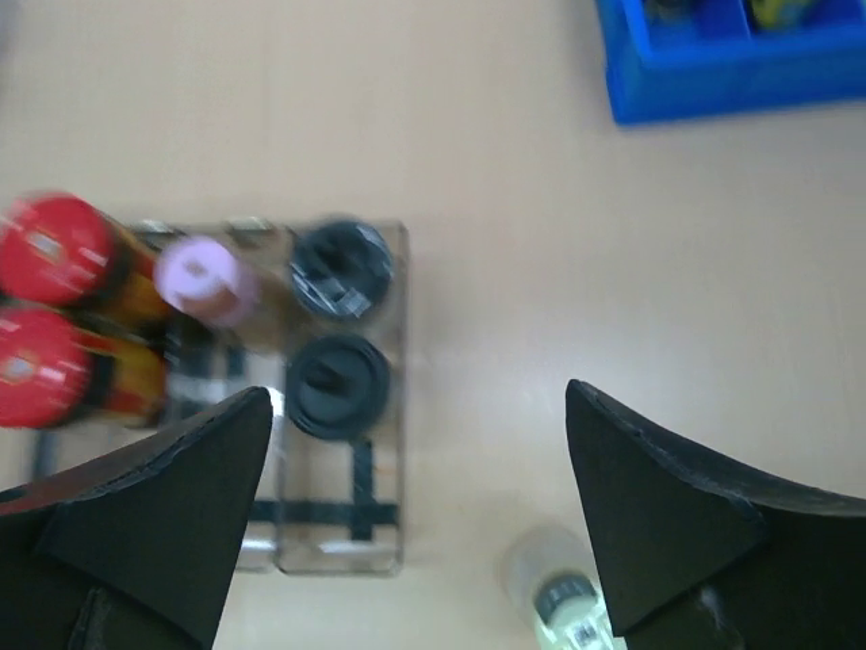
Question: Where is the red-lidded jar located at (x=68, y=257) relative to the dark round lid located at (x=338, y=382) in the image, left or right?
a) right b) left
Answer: b)

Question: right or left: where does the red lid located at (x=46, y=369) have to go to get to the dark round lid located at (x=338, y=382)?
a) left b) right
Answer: b)

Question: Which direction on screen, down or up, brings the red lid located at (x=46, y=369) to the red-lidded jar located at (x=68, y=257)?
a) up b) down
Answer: a)

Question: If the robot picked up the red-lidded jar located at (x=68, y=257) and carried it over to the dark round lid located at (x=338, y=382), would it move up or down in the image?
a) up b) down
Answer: b)

